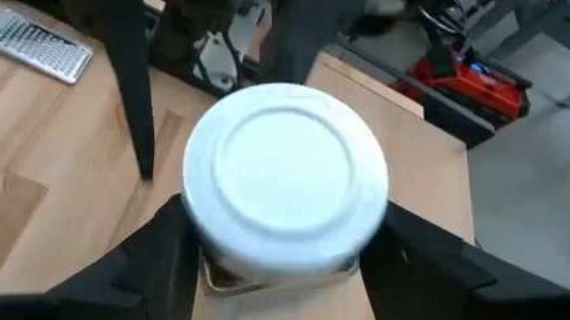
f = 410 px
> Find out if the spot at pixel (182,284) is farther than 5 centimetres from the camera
yes
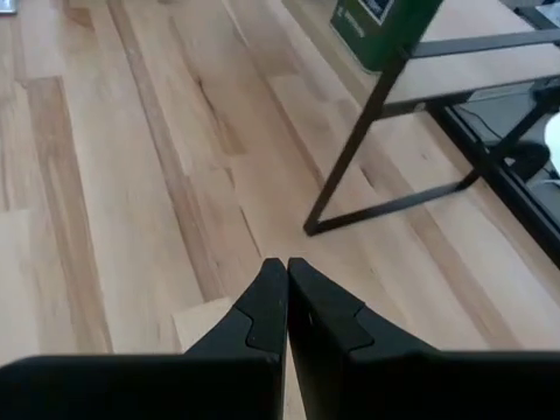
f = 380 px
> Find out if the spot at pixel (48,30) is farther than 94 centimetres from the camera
no
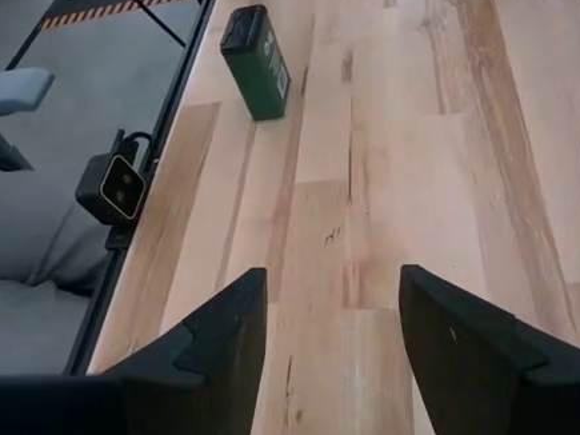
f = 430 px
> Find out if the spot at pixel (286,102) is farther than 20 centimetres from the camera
yes
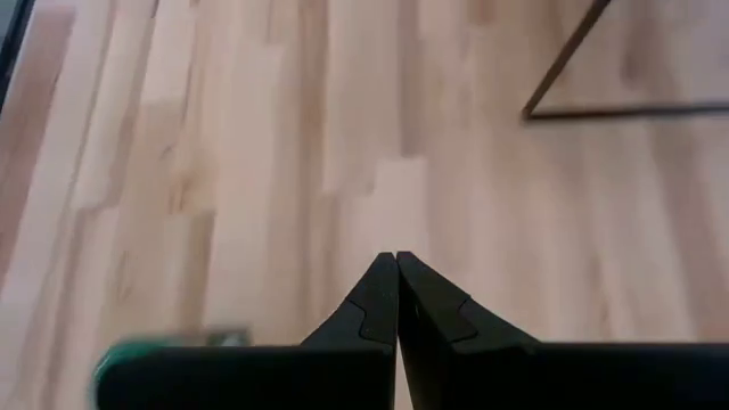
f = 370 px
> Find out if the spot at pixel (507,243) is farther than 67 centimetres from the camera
no
